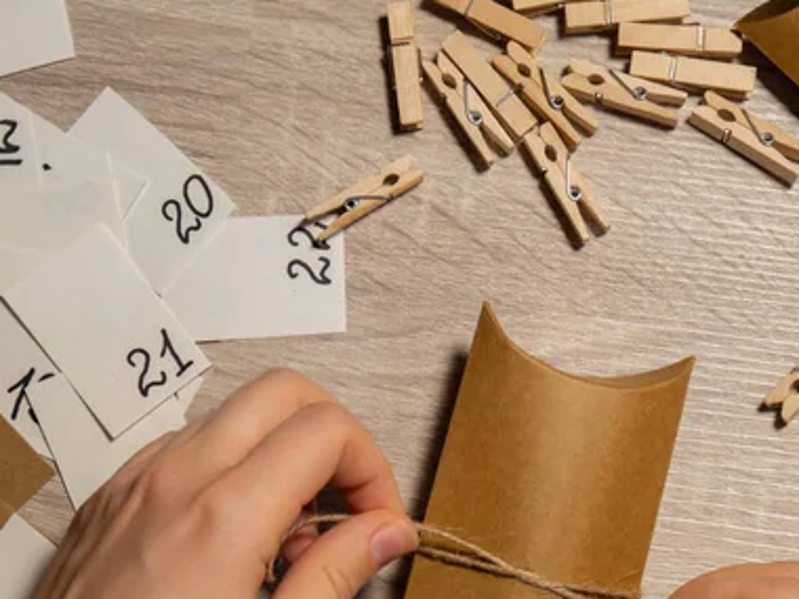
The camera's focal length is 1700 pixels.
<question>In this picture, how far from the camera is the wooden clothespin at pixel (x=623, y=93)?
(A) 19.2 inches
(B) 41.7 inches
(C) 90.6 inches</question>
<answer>(A)</answer>
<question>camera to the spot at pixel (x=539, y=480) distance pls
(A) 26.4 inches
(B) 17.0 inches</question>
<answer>(B)</answer>
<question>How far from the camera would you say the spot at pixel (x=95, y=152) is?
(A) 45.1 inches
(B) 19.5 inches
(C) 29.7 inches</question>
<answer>(B)</answer>
